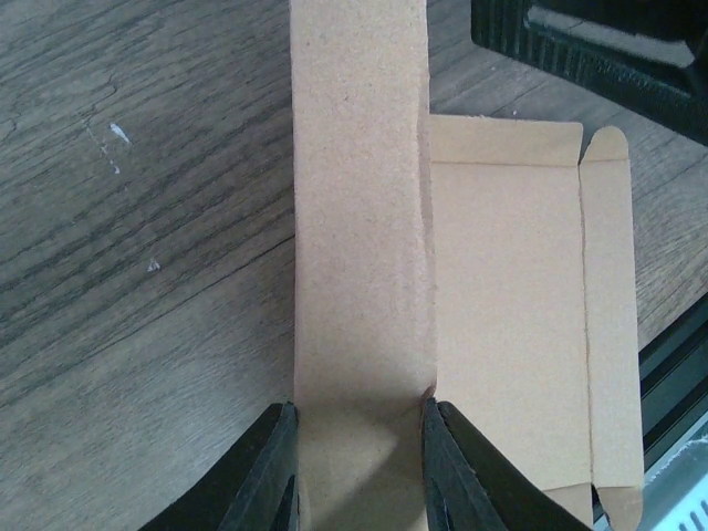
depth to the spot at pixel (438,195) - 233 mm
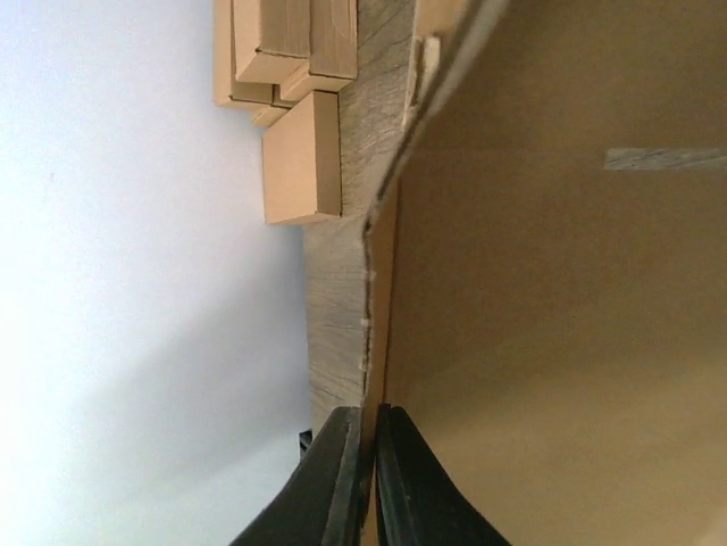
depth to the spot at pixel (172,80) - 602 mm
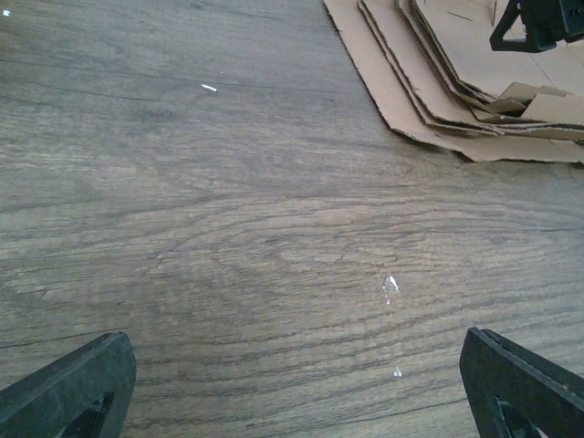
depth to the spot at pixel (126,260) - 215 mm
